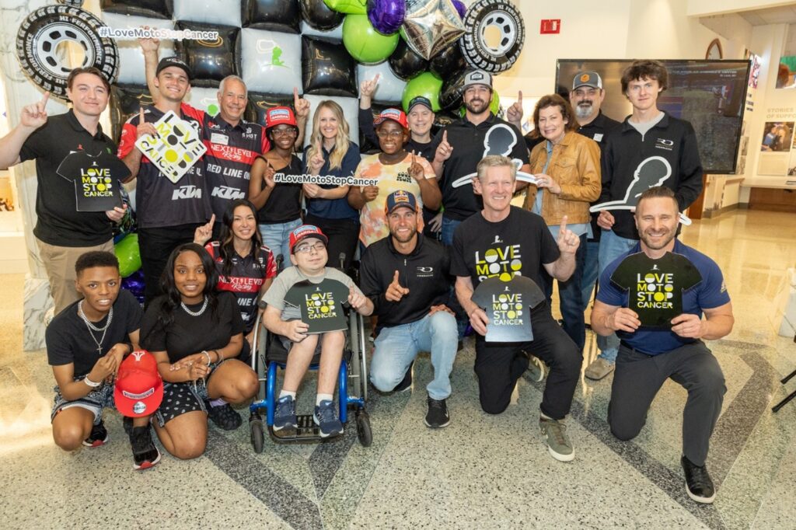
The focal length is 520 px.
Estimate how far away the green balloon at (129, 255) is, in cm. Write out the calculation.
Opposite edges: (124, 236), (130, 275)
Real span ≈ 26.5 cm
Span in pixels = √((130 - 124)² + (275 - 236)²) = 39 px
Distance = focal length × real span / span in pixels = 520 × 26.5 / 39 = 353.3 cm
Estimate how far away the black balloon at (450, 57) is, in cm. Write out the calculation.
Opposite edges: (430, 69), (462, 52)
Real span ≈ 28.3 cm
Span in pixels = √((462 - 430)² + (69 - 52)²) = 36 px
Distance = focal length × real span / span in pixels = 520 × 28.3 / 36 = 408.8 cm
